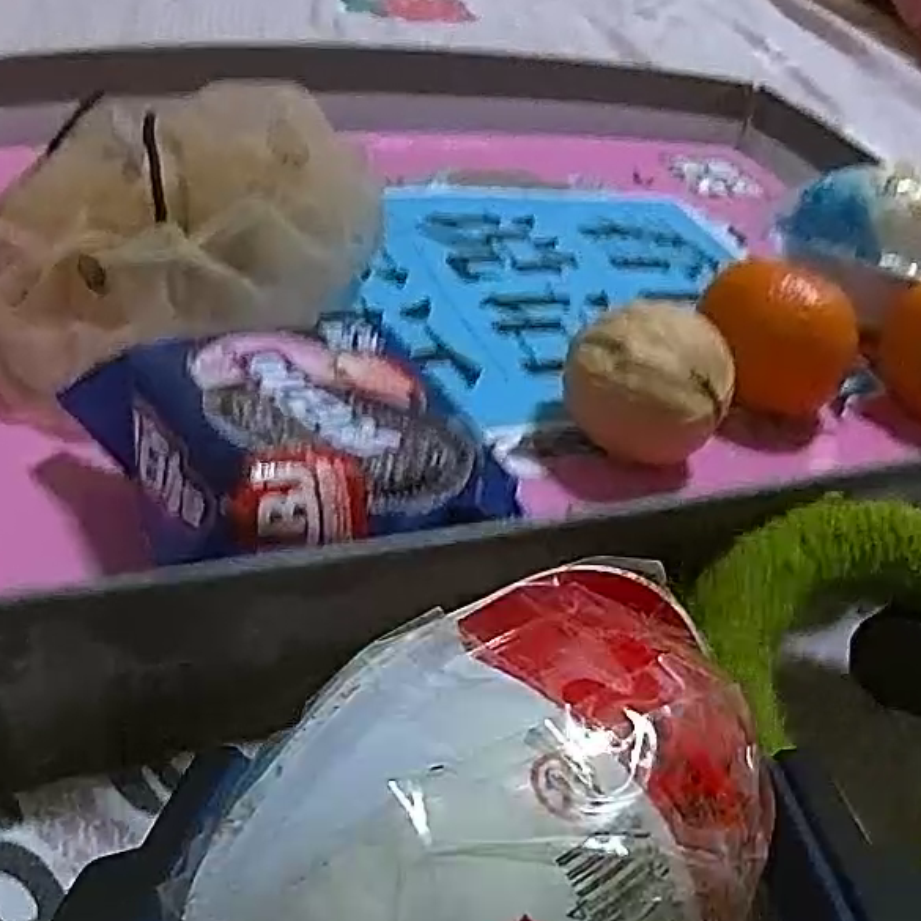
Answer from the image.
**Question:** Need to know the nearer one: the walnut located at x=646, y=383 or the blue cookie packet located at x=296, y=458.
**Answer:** The blue cookie packet is nearer.

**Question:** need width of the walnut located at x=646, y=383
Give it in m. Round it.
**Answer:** Maybe 0.03 meters.

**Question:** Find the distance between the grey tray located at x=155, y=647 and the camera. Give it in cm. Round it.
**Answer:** 12 centimeters.

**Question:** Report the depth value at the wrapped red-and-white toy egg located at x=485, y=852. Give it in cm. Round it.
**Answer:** Its depth is about 8 centimeters.

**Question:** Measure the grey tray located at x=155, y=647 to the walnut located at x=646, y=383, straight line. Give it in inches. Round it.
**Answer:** That's roughly 4 inches.

